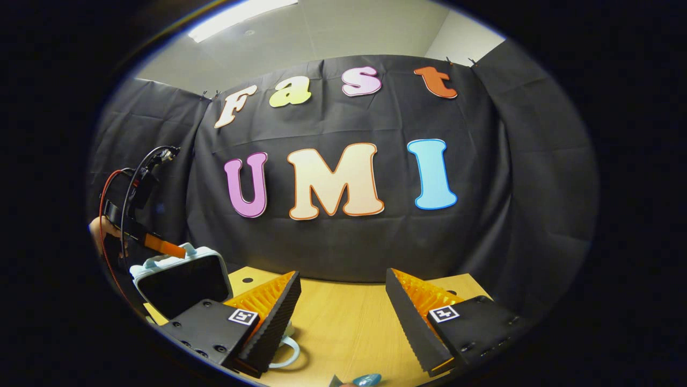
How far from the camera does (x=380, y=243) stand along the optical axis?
24.61 inches

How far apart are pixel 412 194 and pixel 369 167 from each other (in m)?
0.199

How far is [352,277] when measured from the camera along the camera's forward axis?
2.169 feet

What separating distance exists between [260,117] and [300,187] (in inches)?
19.86

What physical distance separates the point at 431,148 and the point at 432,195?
0.219 meters

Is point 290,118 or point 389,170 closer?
point 389,170

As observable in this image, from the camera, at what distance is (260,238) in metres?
0.707

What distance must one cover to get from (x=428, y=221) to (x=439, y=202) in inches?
3.82

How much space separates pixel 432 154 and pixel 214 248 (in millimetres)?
1262

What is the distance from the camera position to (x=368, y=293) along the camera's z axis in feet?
1.910

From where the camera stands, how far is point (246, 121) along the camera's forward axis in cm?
73.6

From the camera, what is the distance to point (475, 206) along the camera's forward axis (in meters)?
0.564

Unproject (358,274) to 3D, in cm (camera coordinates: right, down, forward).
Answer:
(5.9, 35.9, 65.3)

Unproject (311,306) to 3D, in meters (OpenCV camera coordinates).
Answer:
(-0.120, 0.443, 0.499)

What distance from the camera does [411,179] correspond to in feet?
2.026

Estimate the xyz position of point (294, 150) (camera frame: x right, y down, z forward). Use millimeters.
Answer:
(-211, -229, 682)

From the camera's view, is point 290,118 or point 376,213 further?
point 290,118

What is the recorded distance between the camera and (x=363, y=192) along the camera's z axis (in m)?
0.633

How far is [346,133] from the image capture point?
2.173ft

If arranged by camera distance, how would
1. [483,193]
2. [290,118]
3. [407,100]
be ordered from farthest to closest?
1. [290,118]
2. [407,100]
3. [483,193]

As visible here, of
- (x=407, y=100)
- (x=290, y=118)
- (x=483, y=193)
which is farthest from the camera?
(x=290, y=118)

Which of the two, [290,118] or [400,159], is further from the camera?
[290,118]

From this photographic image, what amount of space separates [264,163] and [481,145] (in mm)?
980
